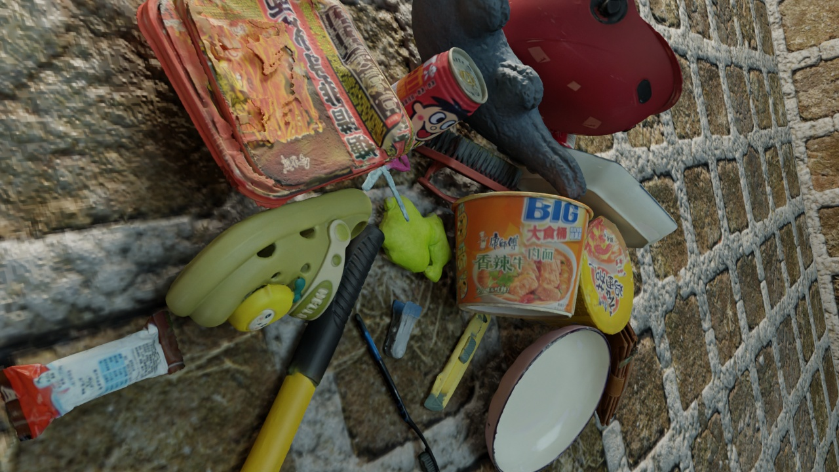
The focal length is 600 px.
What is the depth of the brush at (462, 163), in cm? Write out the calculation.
Edges: (426, 141), (516, 189)
Actual size across the line of sight ≈ 11.3 cm
Size in pixels = √((516 - 426)² + (189 - 141)²) = 102 px
Depth = focal length · actual size / size in pixels = 600 · 11.3 / 102 = 66.5 cm
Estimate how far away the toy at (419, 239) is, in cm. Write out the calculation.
Edges: (381, 220), (451, 256)
Actual size across the line of sight ≈ 7.9 cm
Size in pixels = √((451 - 381)² + (256 - 220)²) = 79 px
Depth = focal length · actual size / size in pixels = 600 · 7.9 / 79 = 60.0 cm
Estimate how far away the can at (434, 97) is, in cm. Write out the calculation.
Edges: (407, 113), (479, 69)
Actual size across the line of sight ≈ 8.4 cm
Size in pixels = √((479 - 407)² + (113 - 69)²) = 84 px
Depth = focal length · actual size / size in pixels = 600 · 8.4 / 84 = 60.0 cm
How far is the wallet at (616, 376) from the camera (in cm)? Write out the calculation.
Edges: (621, 330), (608, 425)
Actual size across the line of sight ≈ 12.3 cm
Size in pixels = √((621 - 608)² + (425 - 330)²) = 96 px
Depth = focal length · actual size / size in pixels = 600 · 12.3 / 96 = 76.9 cm
